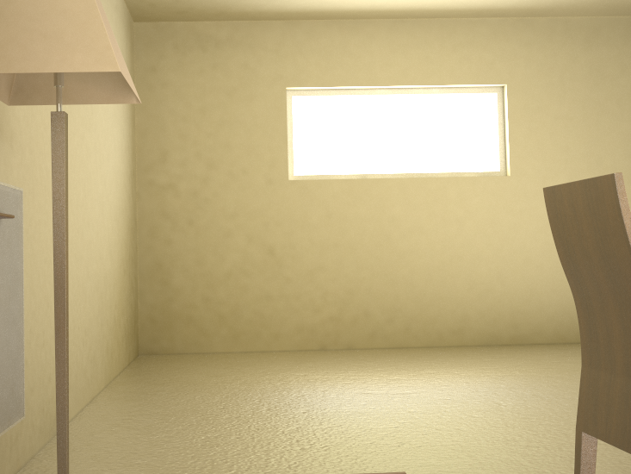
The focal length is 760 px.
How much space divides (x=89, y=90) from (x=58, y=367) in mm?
1025

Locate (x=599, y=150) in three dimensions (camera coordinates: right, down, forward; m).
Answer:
(2.60, -0.80, 7.17)

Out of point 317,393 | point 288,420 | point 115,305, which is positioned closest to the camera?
point 288,420

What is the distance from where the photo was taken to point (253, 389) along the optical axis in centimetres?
490

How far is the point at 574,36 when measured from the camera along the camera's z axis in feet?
23.5

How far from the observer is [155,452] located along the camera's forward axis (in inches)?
132

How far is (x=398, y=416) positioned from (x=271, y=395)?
3.16ft

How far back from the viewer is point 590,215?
1829 mm

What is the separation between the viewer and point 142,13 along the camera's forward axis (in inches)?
258

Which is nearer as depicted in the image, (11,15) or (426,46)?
(11,15)

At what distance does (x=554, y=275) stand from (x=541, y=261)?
0.17m

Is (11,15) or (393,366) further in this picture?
(393,366)

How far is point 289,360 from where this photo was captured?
624 cm

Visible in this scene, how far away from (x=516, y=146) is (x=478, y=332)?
1.72m

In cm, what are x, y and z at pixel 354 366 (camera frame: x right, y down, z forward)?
(29, 98, 586)

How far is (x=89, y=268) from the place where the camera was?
4.56m

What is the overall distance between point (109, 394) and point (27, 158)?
2045mm

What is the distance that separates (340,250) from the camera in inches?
272

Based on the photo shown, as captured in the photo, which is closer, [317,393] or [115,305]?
[317,393]

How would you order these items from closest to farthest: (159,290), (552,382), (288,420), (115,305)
(288,420) → (552,382) → (115,305) → (159,290)

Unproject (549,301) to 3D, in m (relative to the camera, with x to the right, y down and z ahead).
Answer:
(2.12, 0.58, 7.09)

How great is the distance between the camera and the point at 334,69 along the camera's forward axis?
6.95 metres

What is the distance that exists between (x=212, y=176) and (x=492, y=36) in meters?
2.88
